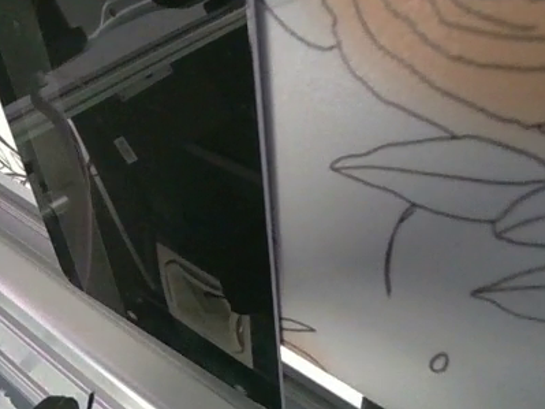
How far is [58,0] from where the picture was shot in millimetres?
69

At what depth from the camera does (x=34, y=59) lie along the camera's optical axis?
3.10 inches

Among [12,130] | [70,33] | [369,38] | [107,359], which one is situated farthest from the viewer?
[107,359]

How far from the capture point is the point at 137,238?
0.285 feet

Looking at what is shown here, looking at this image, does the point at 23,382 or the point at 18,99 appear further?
the point at 23,382

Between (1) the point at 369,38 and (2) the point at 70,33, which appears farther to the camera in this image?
(2) the point at 70,33

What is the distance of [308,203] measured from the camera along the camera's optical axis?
2.45 inches

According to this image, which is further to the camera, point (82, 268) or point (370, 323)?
point (82, 268)

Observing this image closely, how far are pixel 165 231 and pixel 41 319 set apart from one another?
0.07 metres

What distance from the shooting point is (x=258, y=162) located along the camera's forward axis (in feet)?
0.21

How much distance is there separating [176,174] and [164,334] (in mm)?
37

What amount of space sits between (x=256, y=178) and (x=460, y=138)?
0.077 ft

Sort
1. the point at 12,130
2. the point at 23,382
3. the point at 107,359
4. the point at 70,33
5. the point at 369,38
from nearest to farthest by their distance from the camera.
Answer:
the point at 369,38, the point at 70,33, the point at 12,130, the point at 107,359, the point at 23,382

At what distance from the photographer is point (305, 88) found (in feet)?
0.18

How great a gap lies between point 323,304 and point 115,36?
3.9 cm

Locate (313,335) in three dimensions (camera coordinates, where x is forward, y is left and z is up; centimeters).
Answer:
(7.4, -0.5, -1.6)

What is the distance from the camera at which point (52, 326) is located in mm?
127

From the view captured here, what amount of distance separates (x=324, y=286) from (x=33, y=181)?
0.06 m

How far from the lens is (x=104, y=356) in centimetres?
11.9

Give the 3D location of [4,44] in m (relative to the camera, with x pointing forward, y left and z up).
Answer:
(0.081, 0.039, 0.023)

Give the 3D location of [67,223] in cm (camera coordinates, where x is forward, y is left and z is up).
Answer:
(9.9, 3.6, -0.3)

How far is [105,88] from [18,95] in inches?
0.90

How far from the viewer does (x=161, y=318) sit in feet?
0.31
